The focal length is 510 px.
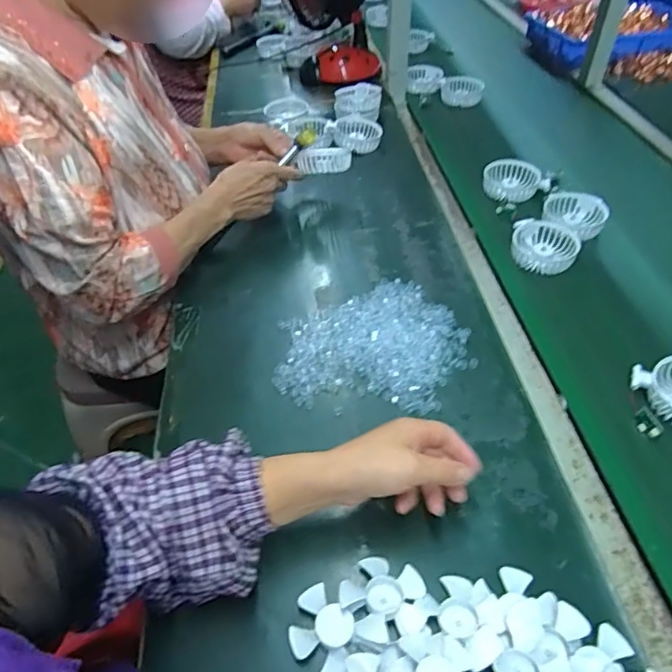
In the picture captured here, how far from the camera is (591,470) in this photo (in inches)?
20.19

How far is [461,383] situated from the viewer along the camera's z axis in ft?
1.923

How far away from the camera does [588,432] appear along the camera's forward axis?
695 millimetres

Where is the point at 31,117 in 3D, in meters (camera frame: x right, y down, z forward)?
(-0.314, -0.226, 0.528)

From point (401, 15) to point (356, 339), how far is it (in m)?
0.824

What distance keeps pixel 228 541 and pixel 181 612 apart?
111mm

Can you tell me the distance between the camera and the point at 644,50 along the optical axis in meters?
1.282

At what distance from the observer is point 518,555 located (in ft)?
1.483

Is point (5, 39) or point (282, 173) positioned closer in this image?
point (5, 39)

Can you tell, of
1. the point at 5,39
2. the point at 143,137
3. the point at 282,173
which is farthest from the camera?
the point at 282,173

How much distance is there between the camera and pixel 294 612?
42.7cm

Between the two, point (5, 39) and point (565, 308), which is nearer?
point (5, 39)

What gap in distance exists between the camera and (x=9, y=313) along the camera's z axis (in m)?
1.890

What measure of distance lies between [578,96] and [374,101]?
0.514 metres

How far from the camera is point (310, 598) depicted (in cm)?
43.2

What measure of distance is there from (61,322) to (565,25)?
1.445 meters

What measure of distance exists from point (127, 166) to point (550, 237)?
59.6 cm

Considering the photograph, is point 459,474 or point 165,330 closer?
point 459,474

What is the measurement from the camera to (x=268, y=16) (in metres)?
1.665

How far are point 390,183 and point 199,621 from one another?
0.738 m

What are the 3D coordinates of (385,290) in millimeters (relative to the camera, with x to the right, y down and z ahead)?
(67, -61, 694)

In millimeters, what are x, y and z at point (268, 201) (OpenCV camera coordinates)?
(-100, -200, 761)

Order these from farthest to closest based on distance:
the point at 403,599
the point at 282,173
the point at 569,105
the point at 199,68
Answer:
the point at 199,68, the point at 569,105, the point at 282,173, the point at 403,599
